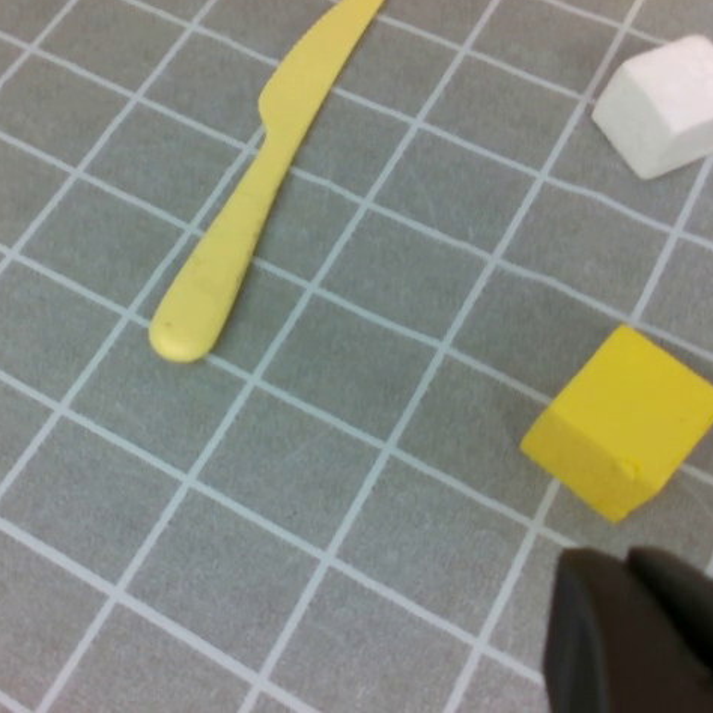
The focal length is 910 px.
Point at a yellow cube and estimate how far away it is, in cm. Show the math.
Pixel: (635, 411)
Edge pixels: (571, 489), (673, 360)
Apparent size = √((673 - 571)² + (489 - 360)²) = 164 px
Physical size ≈ 4.5 cm
Depth = focal length × physical size / apparent size = 910 × 4.5 / 164 = 25.0 cm
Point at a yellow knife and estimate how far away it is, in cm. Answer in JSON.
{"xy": [190, 318], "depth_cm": 28.3}
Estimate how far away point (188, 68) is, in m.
0.335
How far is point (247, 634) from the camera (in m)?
0.252
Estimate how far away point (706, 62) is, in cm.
29.7
